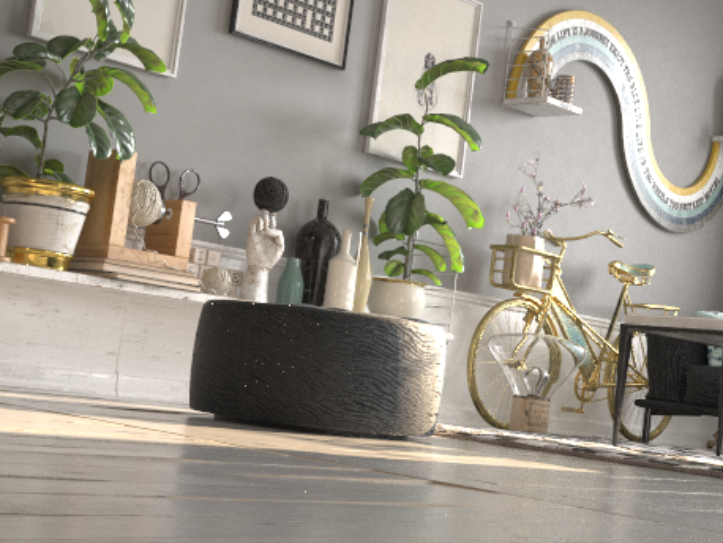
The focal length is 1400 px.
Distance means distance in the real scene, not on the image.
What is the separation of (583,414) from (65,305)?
116 inches

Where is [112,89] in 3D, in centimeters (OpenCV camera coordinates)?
(-87, -64, 502)

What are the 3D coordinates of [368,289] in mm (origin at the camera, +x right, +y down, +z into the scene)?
(31, 72, 5534)

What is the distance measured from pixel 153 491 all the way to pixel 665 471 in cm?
249

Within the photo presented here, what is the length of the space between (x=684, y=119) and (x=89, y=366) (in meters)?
3.80

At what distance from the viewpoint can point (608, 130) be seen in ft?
22.8

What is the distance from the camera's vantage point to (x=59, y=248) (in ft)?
14.9

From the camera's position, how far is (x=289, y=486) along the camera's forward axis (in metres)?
2.02

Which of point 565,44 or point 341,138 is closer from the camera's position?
point 341,138

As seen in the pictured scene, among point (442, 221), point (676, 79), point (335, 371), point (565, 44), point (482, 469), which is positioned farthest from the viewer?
point (676, 79)

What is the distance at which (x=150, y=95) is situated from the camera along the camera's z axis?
4.67 meters

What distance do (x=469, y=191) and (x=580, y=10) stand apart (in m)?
1.20

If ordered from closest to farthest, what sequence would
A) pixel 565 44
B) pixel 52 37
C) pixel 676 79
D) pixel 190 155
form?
pixel 52 37 → pixel 190 155 → pixel 565 44 → pixel 676 79

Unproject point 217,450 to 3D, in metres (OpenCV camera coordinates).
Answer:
(-0.26, 0.33, 2.62)

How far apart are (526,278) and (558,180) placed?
729 millimetres

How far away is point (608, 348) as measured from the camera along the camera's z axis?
7.02 metres

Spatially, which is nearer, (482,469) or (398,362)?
(482,469)

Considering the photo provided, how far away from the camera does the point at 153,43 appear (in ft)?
16.7

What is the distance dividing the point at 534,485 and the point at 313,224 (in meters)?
2.98

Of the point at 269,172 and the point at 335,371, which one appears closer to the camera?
the point at 335,371

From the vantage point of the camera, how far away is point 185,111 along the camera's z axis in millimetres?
5229

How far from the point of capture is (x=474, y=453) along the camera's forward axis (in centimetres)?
366

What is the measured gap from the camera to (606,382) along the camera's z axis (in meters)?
6.68
